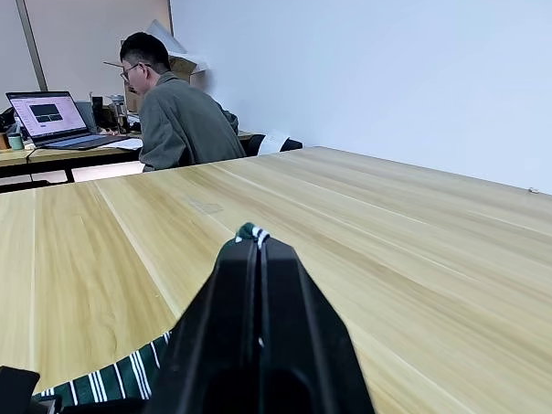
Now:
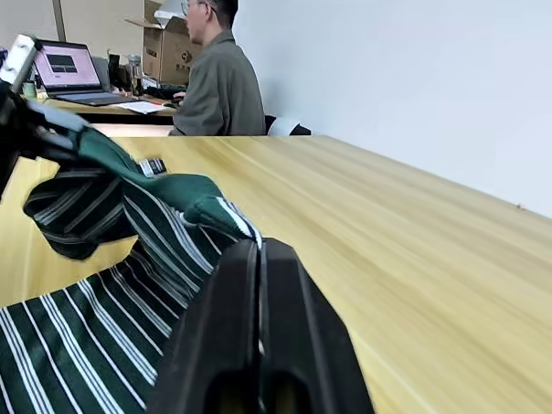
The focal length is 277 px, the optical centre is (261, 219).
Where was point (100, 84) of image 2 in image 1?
[87, 127]
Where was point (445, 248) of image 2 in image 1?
[471, 246]
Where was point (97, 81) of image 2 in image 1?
[83, 125]
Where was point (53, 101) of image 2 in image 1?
[41, 151]
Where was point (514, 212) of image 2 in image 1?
[527, 198]
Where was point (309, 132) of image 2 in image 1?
[300, 145]
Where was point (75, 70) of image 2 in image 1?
[60, 117]
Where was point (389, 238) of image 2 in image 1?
[411, 243]
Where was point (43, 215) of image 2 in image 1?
moved
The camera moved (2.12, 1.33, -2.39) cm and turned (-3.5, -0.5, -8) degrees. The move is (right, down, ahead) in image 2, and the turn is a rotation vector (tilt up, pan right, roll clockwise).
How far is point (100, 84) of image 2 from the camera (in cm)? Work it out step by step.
Match in image 1: (87, 127)
Lens distortion: small
Without the rotation = (87, 127) rotated by (3.5, 0.5, 8) degrees = (102, 85)
Shift in x = 102 - 100 = 2 px, too small to triangulate
Depth by eye ≈ 131.0 cm
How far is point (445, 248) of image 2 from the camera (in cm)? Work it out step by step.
Match in image 1: (471, 246)
Lens distortion: small
Without the rotation = (471, 246) rotated by (3.5, 0.5, 8) degrees = (469, 258)
Shift in x = 469 - 445 = 24 px
Pixels from centre = 469 - 261 = 208 px
Depth = (focal length · move right - pixels from centre · move ahead) / shift = (277 · 2.12 - 208 · (-2.39)) / 24 = (587.24 - (-497.12)) / 24 = 1084.36 / 24 = 45.2 cm
